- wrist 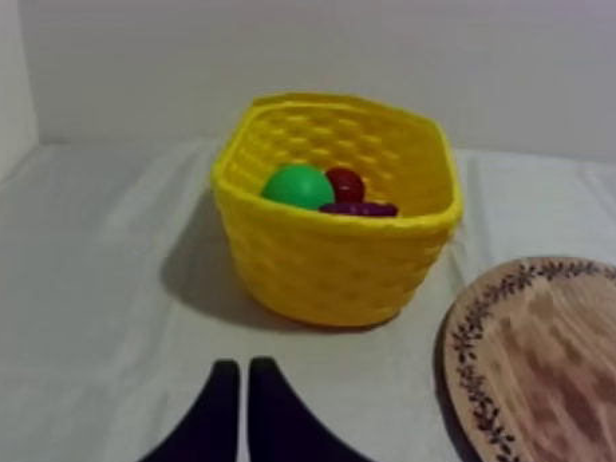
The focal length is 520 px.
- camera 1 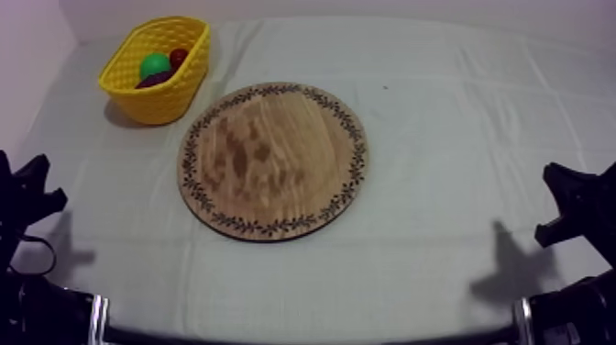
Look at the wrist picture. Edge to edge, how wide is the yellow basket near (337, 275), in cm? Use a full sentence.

The real width of the yellow basket near (337, 275) is roughly 16.9 cm.

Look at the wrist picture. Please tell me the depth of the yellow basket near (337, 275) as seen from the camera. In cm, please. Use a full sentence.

The depth of the yellow basket near (337, 275) is 34.8 cm.

